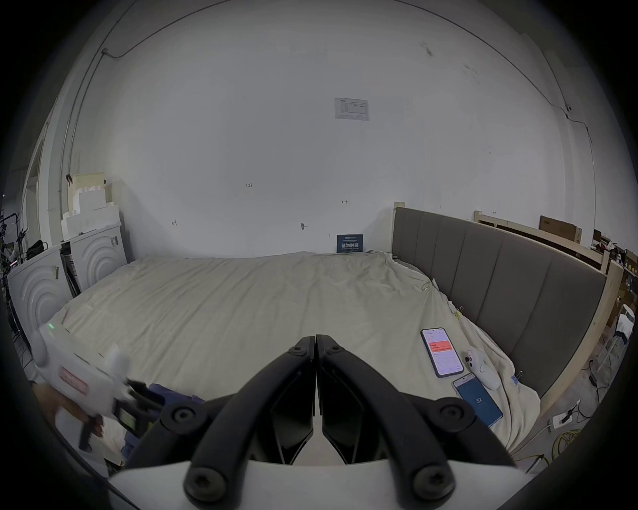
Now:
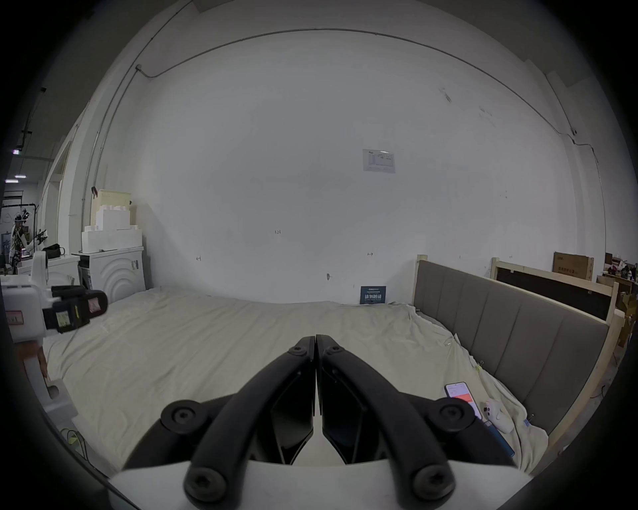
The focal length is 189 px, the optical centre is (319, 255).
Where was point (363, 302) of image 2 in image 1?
[339, 251]
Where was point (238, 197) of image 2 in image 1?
[207, 155]
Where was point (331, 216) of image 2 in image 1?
[302, 165]
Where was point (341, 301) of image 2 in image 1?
[317, 251]
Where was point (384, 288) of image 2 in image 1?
[361, 236]
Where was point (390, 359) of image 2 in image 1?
[362, 303]
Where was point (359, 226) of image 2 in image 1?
[331, 174]
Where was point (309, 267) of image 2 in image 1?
[282, 218]
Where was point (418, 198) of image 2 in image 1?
[394, 145]
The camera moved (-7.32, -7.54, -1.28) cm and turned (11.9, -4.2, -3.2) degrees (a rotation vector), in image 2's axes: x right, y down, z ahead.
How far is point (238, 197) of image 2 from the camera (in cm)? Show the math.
In image 1: (207, 155)
Lens distortion: too large to triangulate
Estimated depth ≈ 119.1 cm
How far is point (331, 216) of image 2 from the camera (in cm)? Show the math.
In image 1: (302, 165)
Lens distortion: too large to triangulate
Estimated depth ≈ 119.0 cm
